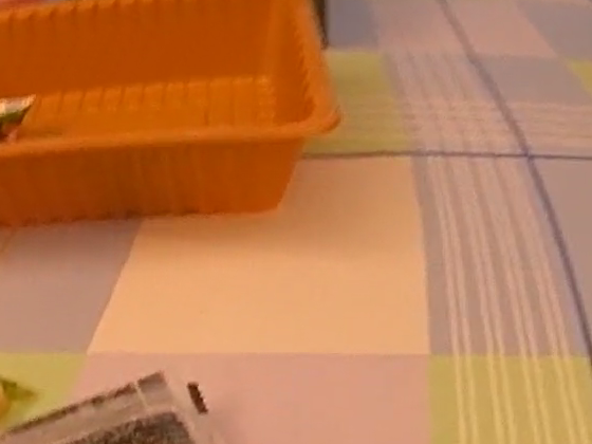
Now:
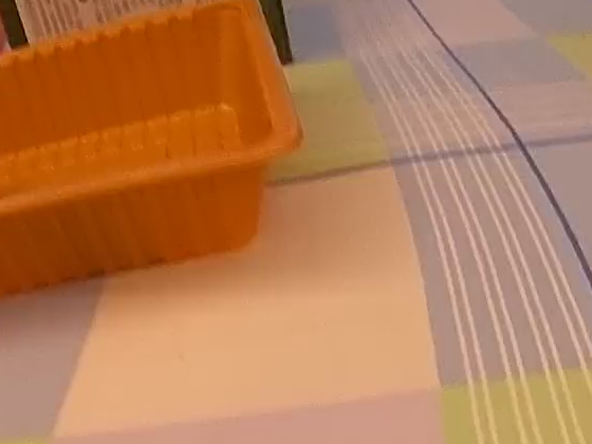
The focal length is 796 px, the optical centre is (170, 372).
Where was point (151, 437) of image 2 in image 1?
[175, 363]
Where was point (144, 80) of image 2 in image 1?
[192, 45]
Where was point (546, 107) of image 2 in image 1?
[555, 125]
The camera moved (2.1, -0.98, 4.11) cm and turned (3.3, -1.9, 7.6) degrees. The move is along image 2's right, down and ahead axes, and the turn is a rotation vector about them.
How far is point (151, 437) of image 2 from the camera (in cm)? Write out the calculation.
Match in image 1: (175, 363)
Lens distortion: small
Corrected for the turn = (175, 363) rotated by (-3.3, 1.9, -7.6) degrees = (203, 406)
Disparity in x = 203 − 151 = 52 px
Pixels from centre = 203 − 170 = 33 px
Depth = (focal length × move right − pixels from centre × move ahead) / disparity = (796 × 2.1 − 33 × 4.11) / 52 = (1671.6 − 135.63) / 52 = 1535.97 / 52 = 29.5 cm
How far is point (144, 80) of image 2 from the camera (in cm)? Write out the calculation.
Match in image 1: (192, 45)
Lens distortion: too large to triangulate
Depth ≈ 47.8 cm
